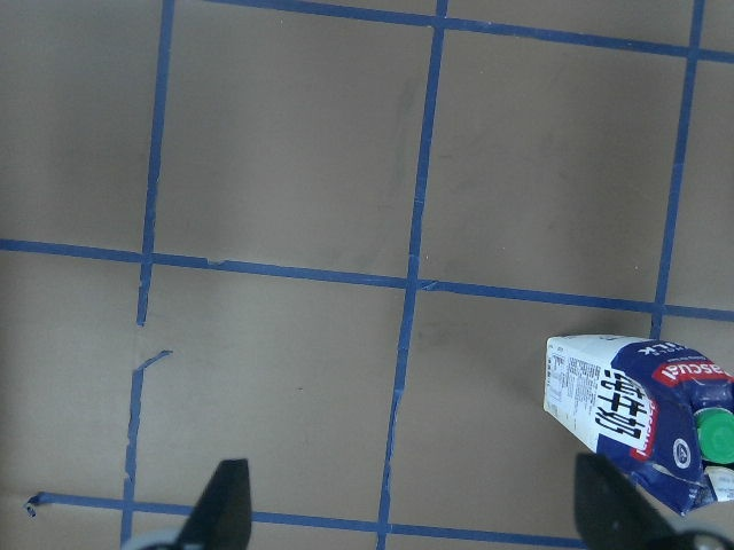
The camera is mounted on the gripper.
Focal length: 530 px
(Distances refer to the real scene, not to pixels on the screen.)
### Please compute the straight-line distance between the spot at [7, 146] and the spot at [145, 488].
~33.8 cm

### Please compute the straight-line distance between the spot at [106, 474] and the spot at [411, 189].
~39.1 cm

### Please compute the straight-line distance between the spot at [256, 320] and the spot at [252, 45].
~24.7 cm

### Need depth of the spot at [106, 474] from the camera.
~50.0 cm

